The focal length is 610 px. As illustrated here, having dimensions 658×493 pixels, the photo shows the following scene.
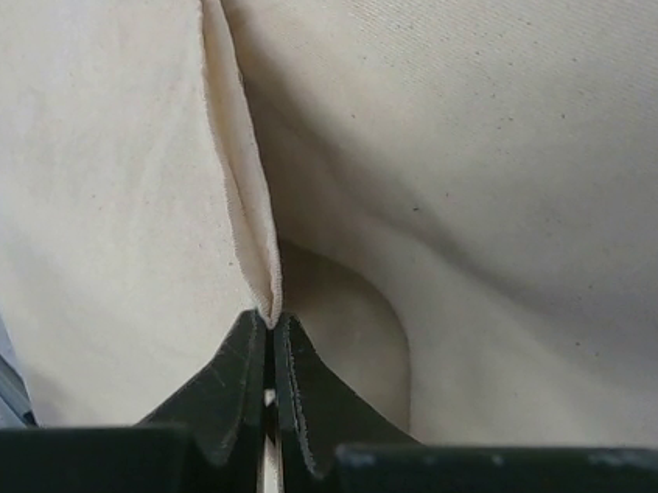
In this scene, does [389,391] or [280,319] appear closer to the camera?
[280,319]

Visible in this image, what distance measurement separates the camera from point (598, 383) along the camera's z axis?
149mm

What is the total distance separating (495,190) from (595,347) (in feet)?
0.141

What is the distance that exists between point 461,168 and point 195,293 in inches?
3.22

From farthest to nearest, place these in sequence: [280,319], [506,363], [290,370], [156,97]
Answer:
[156,97] → [506,363] → [280,319] → [290,370]

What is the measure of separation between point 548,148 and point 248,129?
79mm

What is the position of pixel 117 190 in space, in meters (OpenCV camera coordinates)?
(-0.073, -0.019, 0.205)

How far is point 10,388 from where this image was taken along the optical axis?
71.2 cm

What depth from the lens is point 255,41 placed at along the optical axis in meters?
0.181

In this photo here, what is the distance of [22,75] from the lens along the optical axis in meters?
0.250

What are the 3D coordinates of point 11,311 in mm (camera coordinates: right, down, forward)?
(-171, 35, 314)

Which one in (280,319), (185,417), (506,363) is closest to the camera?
(185,417)

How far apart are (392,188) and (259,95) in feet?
0.177

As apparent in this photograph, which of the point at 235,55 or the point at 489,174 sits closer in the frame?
the point at 489,174

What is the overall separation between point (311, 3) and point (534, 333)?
0.334ft

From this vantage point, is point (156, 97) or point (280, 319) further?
point (156, 97)

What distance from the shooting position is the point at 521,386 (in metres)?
0.165

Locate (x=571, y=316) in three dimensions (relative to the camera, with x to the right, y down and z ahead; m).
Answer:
(0.056, 0.016, 0.147)

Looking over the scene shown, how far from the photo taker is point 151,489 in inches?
1.23

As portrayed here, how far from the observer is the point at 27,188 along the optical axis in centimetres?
25.8

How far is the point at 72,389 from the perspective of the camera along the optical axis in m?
0.294

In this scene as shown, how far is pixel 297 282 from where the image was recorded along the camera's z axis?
18.7cm
